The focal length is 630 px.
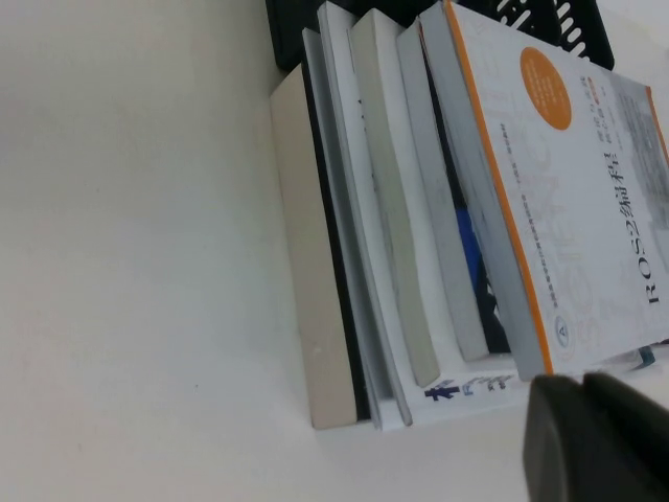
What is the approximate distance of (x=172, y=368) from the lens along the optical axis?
0.963 ft

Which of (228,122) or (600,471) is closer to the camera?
(600,471)

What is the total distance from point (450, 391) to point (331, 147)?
139 mm

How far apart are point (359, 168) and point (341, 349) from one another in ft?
0.300

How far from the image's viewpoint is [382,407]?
0.298 m

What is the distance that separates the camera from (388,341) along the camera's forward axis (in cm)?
29.5

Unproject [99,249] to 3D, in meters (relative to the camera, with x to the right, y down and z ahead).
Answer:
(-0.106, -0.005, 0.291)

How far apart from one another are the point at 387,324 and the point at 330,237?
0.203ft

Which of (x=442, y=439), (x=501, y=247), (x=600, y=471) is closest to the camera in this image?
(x=600, y=471)

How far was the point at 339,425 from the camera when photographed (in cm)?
31.5

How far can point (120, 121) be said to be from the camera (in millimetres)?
325

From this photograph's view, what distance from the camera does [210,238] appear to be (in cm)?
32.7

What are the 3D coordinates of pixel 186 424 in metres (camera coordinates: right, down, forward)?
(-0.066, 0.075, 0.289)

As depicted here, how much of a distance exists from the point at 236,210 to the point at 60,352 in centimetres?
12.0

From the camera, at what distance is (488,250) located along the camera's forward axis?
0.291m

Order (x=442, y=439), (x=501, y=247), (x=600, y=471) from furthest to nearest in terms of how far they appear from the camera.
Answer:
1. (x=442, y=439)
2. (x=501, y=247)
3. (x=600, y=471)

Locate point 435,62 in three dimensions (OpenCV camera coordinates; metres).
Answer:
(0.053, -0.099, 0.318)

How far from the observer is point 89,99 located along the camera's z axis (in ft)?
1.043

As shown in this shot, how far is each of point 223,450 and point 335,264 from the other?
0.107 metres

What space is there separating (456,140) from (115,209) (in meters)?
0.167

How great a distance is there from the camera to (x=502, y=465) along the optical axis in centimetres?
43.1

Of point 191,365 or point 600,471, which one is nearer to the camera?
point 600,471
